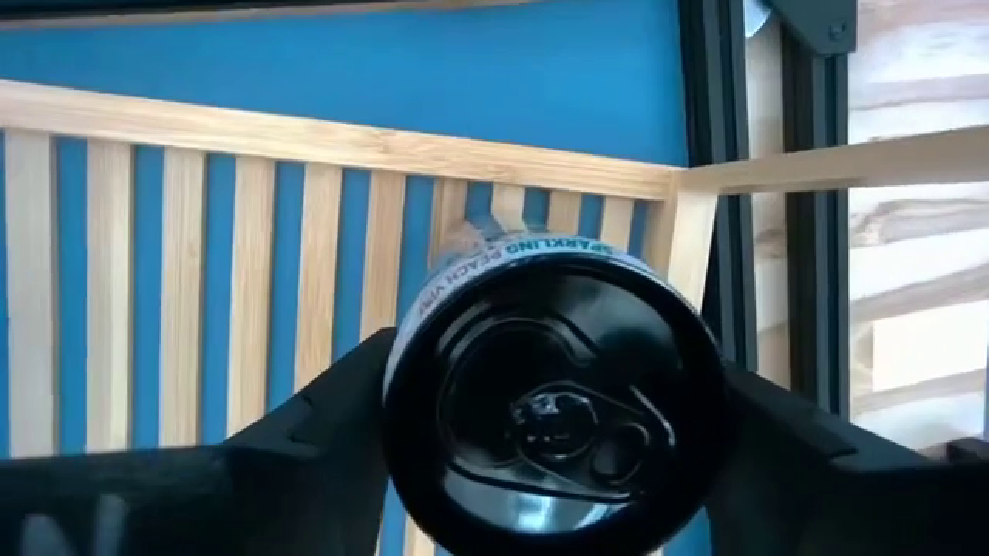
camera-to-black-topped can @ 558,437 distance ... 81 mm
